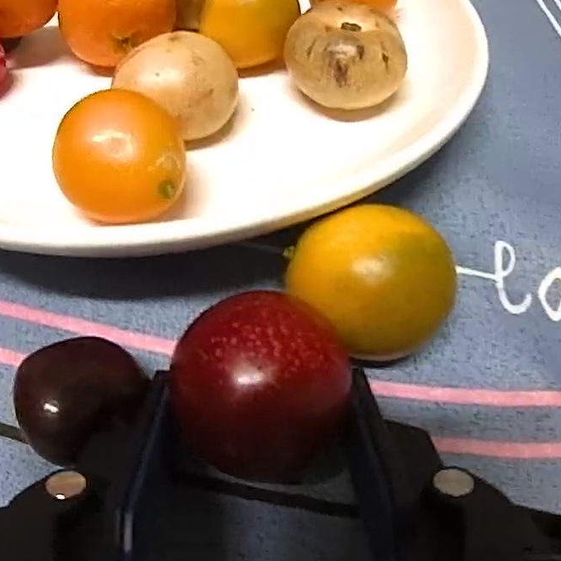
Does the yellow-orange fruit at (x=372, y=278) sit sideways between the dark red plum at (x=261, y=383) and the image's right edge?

yes

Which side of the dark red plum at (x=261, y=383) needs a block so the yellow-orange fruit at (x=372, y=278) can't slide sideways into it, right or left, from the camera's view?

right

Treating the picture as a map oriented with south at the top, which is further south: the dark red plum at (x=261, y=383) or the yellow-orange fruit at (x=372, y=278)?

the yellow-orange fruit

